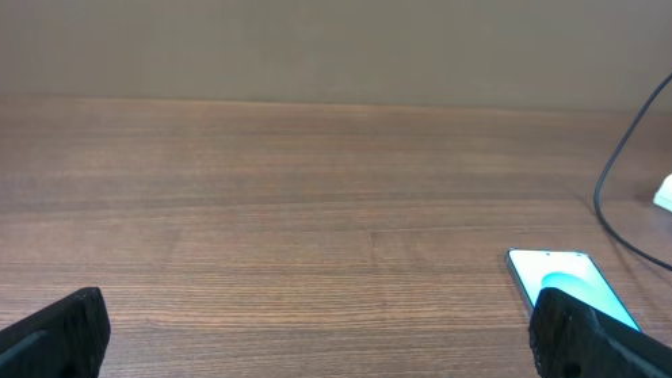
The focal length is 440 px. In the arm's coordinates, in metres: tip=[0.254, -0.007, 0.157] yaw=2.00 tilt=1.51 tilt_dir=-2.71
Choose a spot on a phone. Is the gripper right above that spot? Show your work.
Phone: at (562, 270)
Where the gripper would land: below the image
Offset right in the image ≈ 0.201 m
Offset up in the image ≈ 0.194 m
Image right, in the arm's axes = (cos(yaw), sin(yaw)) = (cos(2.00), sin(2.00)) = (-0.416, 0.909)
Image up, in the arm's axes = (-sin(yaw), cos(yaw)) = (-0.909, -0.416)
Move = offset right × image right + offset up × image up = 0.201 × (-0.416, 0.909) + 0.194 × (-0.909, -0.416) = (-0.260, 0.102) m
Goal = tip + move = (0.254, -0.007) + (-0.260, 0.102) = (-0.006, 0.095) m
Distance to move = √((-0.260)² + 0.102²) = 0.279 m
Lined up (within 0.02 m)? 0.279 ≥ 0.02, so no
